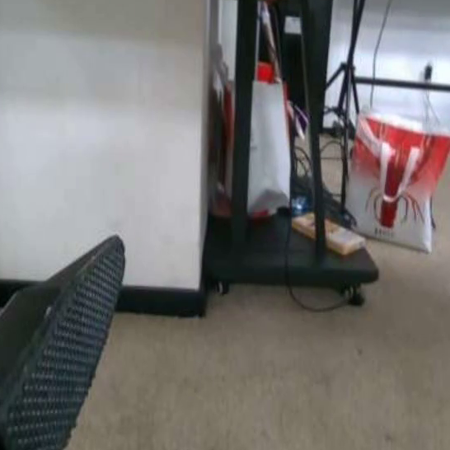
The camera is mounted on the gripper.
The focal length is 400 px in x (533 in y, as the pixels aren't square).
[request] what is distance of the bag located at [400, 155] to the camera
[reply] Around 125 cm.
[request] Before the grasp: does the bag located at [400, 155] fit within a 60 cm grip aperture? (Y/N)
[reply] Y.
